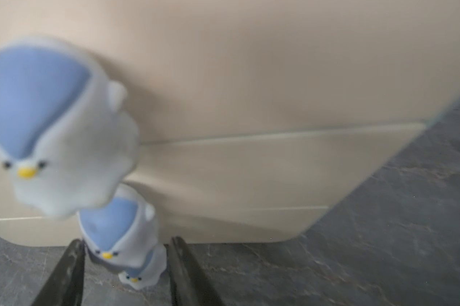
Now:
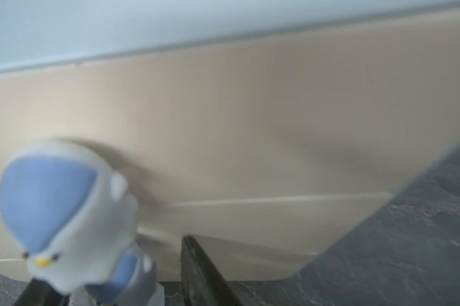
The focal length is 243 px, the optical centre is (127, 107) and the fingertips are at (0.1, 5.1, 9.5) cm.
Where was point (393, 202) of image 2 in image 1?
[404, 165]
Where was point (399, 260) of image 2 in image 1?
[409, 221]
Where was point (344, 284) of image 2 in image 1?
[351, 245]
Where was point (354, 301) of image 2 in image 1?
[361, 261]
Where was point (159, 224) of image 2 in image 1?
[163, 171]
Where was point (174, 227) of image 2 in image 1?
[178, 174]
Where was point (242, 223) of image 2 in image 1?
[250, 170]
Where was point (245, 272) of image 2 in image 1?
[248, 234]
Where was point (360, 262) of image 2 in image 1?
[368, 223]
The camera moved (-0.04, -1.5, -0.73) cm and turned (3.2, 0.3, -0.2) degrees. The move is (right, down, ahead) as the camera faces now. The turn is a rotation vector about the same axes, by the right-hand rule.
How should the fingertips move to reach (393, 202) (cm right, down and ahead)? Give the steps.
Match in image 1: (404, 165)
Lens distortion: small, but non-square pixels can throw off triangulation
Depth by eye ≈ 16.1 cm
Right of the camera ≈ 17.7 cm
Down from the camera ≈ 5.9 cm
From the fingertips = (right, down, depth) − fingertips = (17.7, 5.9, 16.1) − (0.1, 5.1, 9.5) = (17.6, 0.8, 6.6) cm
Between the fingers? no
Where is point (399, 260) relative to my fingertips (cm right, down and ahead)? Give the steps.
Match in image 1: (409, 221)
Lens distortion: small, but non-square pixels can throw off triangulation
Depth by eye ≈ 14.2 cm
Right of the camera ≈ 16.0 cm
Down from the camera ≈ 8.4 cm
From the fingertips = (right, down, depth) − fingertips = (16.0, 8.4, 14.2) − (0.1, 5.1, 9.5) = (15.9, 3.3, 4.7) cm
Between the fingers? no
